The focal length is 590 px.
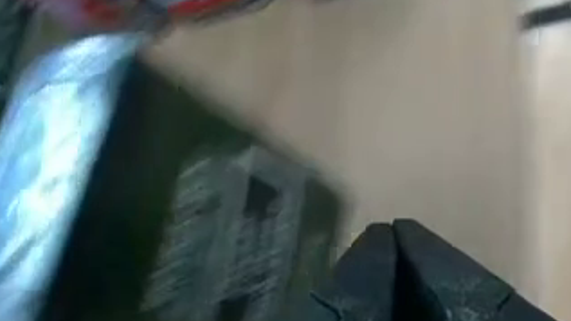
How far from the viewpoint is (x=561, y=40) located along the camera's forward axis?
0.987 ft

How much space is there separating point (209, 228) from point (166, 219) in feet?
0.034

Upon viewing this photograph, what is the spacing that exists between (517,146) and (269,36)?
0.100 m

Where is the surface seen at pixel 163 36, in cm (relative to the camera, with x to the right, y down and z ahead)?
(-4.9, -5.0, 24.0)

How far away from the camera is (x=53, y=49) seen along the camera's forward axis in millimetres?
201

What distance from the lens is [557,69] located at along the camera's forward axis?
0.296 metres

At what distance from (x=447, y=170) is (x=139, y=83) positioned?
0.263ft

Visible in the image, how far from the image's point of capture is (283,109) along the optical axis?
189 mm

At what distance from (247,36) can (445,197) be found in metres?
0.102

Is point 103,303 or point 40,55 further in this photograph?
point 40,55

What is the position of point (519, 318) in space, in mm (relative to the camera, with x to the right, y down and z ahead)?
(27, 18, 65)

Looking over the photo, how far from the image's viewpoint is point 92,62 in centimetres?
11.2

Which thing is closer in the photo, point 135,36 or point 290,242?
point 290,242

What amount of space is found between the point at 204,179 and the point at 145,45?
141 mm

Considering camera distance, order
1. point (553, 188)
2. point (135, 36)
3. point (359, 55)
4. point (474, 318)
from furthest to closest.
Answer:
1. point (553, 188)
2. point (135, 36)
3. point (359, 55)
4. point (474, 318)

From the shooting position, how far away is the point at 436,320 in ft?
0.251

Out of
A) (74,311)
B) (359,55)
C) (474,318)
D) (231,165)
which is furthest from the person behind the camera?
(359,55)

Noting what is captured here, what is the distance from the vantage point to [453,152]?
0.489ft

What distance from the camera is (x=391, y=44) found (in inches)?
6.87

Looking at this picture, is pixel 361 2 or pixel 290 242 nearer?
pixel 290 242

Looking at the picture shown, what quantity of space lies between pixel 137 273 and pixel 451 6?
4.61 inches

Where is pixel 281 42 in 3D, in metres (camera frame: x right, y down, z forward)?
(-0.001, -0.041, 0.202)

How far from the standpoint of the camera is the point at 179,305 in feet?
0.367
